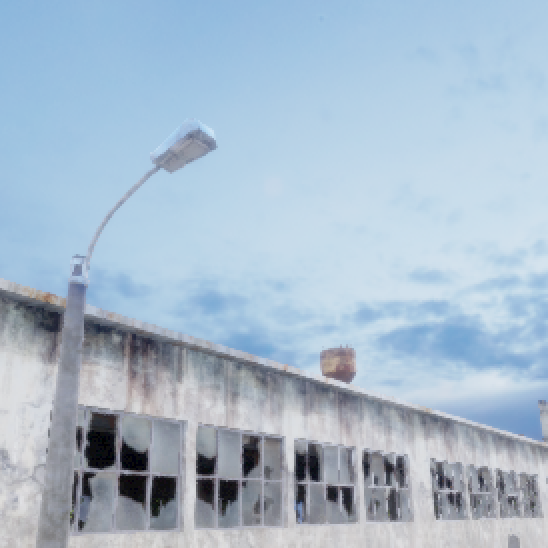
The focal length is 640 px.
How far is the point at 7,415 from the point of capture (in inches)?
517

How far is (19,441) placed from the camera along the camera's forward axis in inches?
518

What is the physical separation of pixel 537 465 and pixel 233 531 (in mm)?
29075

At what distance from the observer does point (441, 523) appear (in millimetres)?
26163

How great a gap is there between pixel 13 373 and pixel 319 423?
34.5ft

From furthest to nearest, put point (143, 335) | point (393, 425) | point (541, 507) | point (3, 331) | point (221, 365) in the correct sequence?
point (541, 507), point (393, 425), point (221, 365), point (143, 335), point (3, 331)

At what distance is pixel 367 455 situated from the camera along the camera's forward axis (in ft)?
93.1

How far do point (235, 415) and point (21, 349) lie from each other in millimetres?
6343

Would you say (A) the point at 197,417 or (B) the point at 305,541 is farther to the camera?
(B) the point at 305,541

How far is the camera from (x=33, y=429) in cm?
1343

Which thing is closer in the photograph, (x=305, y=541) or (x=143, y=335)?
(x=143, y=335)

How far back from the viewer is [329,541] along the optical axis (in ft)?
65.0

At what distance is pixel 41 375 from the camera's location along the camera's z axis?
13.9m

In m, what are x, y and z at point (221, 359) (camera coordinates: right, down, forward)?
(-1.33, 2.46, 18.19)

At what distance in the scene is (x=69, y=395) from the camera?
29.2ft

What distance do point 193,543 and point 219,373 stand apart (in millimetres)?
4440

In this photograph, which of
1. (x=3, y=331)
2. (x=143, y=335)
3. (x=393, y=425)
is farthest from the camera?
(x=393, y=425)

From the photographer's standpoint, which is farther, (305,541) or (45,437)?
(305,541)

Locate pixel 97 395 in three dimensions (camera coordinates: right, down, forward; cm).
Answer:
(-375, 275, 1479)

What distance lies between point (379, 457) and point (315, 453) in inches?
205

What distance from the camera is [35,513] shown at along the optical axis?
13.0m

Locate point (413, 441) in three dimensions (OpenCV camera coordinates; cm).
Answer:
(597, 713, 2602)

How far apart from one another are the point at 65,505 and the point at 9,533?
16.6ft
